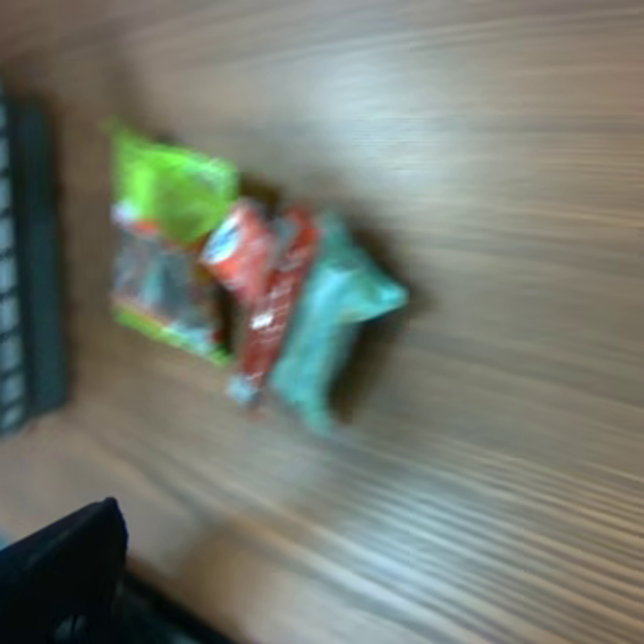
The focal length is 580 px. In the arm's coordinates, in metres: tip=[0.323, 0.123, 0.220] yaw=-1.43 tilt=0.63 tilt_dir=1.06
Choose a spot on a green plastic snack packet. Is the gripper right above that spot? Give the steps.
Green plastic snack packet: pixel (177, 186)
Where the gripper would land: (634, 365)
Gap right in the picture: about -0.303 m
Gap up in the picture: about 0.109 m
Picture right, in the arm's axes = (cos(yaw), sin(yaw)) = (cos(-1.43), sin(-1.43)) = (0.140, -0.990)
Picture up, in the arm's axes = (-sin(yaw), cos(yaw)) = (0.990, 0.140)
Move = gap right * picture right + gap up * picture up = -0.303 * (0.140, -0.990) + 0.109 * (0.990, 0.140) = (0.065, 0.315) m
Goal = tip + move = (0.323, 0.123) + (0.065, 0.315) = (0.388, 0.438) m
Distance to move = sqrt(0.065^2 + 0.315^2) = 0.322 m
Lined up (within 0.02 m)? 0.322 >= 0.02, so no
